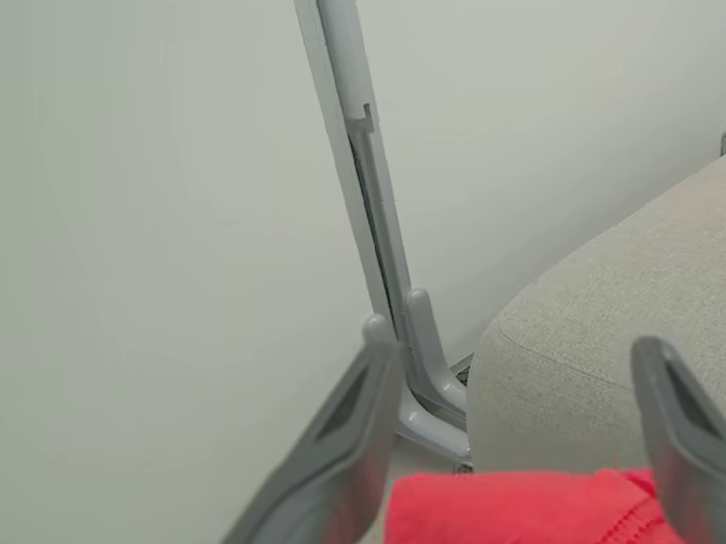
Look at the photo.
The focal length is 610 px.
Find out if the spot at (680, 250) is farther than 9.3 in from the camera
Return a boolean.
true
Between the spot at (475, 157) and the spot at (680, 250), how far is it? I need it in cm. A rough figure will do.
39 cm
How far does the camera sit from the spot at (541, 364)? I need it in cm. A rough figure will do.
51 cm
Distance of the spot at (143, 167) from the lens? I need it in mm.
631 mm
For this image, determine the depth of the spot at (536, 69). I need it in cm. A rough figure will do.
92 cm
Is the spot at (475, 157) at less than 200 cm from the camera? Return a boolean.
true
